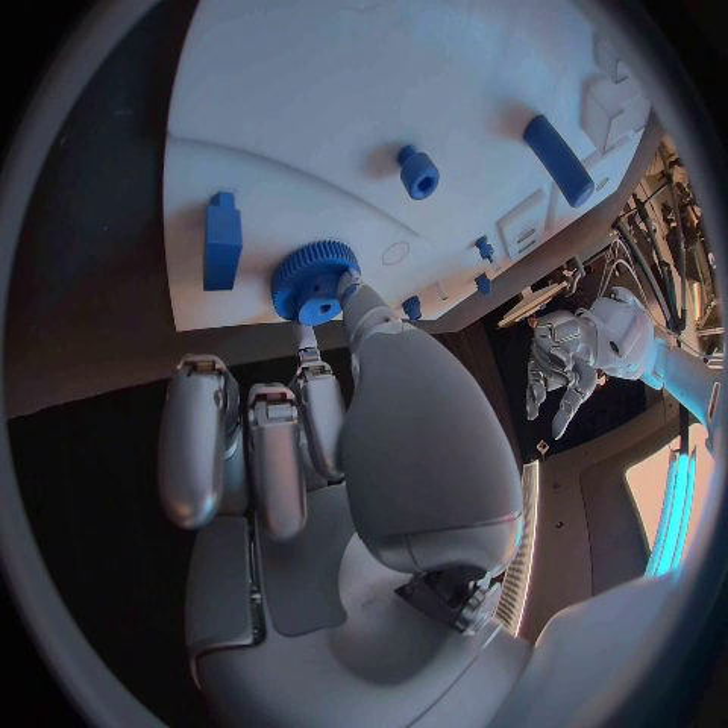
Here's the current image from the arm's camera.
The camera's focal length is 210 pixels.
Query: closer one? pixel column 284, row 182 / pixel column 273, row 241
Result: Pixel column 284, row 182
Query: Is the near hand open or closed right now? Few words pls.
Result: Closed, in a pinch grip
Query: Please determine how far apart the small blue rectangular block seen at column 223, row 240 and the spot seen at column 316, row 282 are.
Result: 6.1 centimetres
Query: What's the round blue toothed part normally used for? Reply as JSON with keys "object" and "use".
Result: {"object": "gear", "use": "transmitting rotation and torque by meshing with other toothed parts"}
Query: I want to know how far the spot seen at column 316, row 282 is from the camera.
Result: 11.0 centimetres
Query: Which one's nearer, the small blue rectangular block seen at column 223, row 240 or pixel column 392, row 267?
Result: The small blue rectangular block seen at column 223, row 240
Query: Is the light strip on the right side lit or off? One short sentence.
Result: The strip is lit and glowing cyan.
